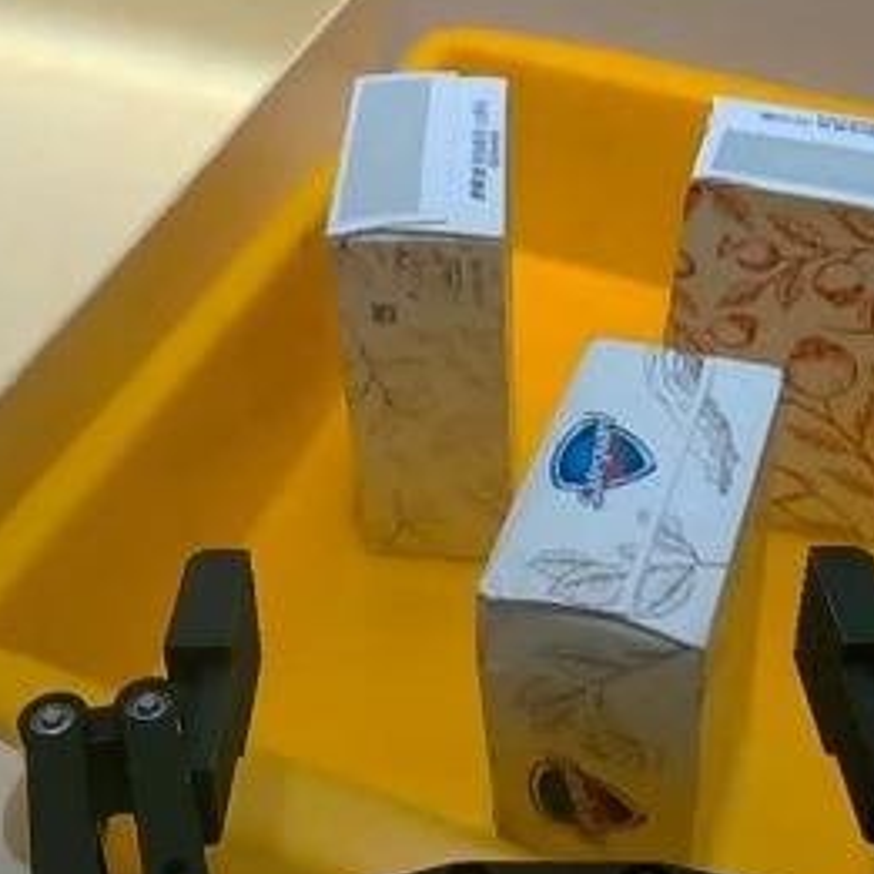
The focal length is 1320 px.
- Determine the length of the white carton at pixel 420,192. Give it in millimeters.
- Roughly 112 mm
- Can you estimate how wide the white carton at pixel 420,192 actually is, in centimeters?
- Roughly 3.4 cm
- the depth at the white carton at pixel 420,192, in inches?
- Roughly 10.4 in
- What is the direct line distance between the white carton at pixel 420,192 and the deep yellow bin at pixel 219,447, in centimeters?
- Roughly 7.7 cm
